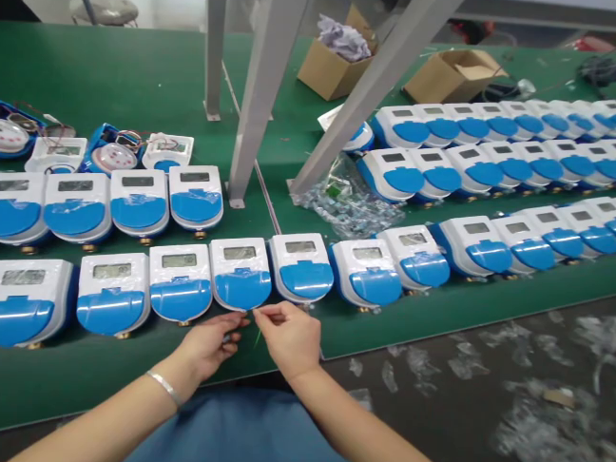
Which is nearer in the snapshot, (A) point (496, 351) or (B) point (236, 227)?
(B) point (236, 227)

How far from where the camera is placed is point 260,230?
0.623 m

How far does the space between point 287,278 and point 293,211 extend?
0.780 feet

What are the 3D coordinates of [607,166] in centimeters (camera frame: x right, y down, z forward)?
(74.3, -22.1, 90.3)

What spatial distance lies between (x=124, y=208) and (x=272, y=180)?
333 millimetres

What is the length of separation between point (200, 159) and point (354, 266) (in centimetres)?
45.1

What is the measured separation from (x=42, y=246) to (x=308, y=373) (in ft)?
1.666

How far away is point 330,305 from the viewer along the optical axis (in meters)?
0.617

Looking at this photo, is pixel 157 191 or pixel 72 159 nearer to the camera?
pixel 157 191

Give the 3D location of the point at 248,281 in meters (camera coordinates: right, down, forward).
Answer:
(-0.092, 0.101, 0.455)

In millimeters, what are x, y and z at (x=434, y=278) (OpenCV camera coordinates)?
(211, 106, 571)

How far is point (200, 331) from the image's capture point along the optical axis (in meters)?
0.382

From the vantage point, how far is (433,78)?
883 millimetres

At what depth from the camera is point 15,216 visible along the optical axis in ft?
1.294

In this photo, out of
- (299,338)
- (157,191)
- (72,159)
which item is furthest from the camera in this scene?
(72,159)

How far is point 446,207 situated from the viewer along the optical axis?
2.728 ft

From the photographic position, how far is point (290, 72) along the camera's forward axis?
0.861 m

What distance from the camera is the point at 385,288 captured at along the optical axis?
0.528m

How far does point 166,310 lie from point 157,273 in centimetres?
7.1

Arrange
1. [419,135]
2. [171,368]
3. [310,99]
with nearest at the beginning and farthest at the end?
[171,368]
[419,135]
[310,99]

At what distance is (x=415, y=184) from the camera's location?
0.671 metres

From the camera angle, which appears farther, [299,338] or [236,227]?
[236,227]

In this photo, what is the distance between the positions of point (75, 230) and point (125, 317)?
0.198m
